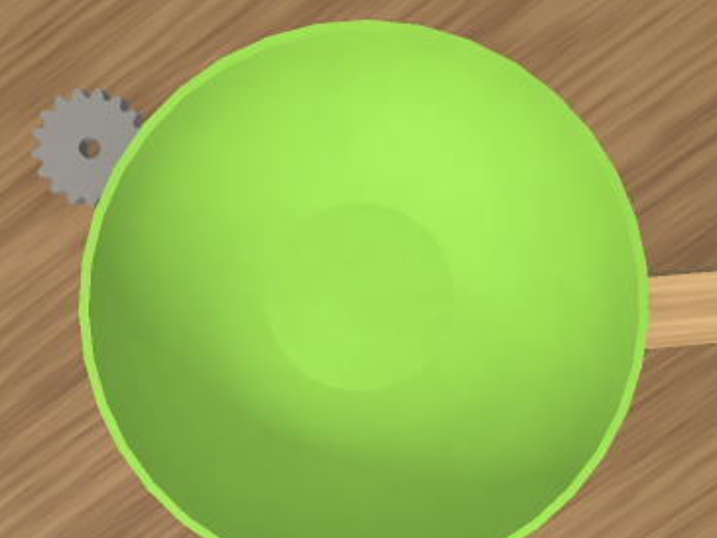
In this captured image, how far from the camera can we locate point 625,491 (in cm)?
34.4

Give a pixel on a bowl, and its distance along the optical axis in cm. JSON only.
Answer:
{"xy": [363, 304], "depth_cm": 33.4}

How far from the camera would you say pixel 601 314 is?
0.30m

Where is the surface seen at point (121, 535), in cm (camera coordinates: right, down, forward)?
(-9.4, 10.5, 34.1)

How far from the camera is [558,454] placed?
295mm

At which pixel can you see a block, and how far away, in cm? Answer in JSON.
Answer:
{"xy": [700, 306], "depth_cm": 31.9}

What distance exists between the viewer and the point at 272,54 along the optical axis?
10.88 inches

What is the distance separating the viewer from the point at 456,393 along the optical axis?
1.091ft

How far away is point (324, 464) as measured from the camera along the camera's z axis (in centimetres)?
32.4

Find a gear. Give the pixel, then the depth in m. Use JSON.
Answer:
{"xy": [75, 138], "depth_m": 0.322}

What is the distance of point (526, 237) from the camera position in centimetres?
31.9

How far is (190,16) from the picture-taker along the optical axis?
0.33m
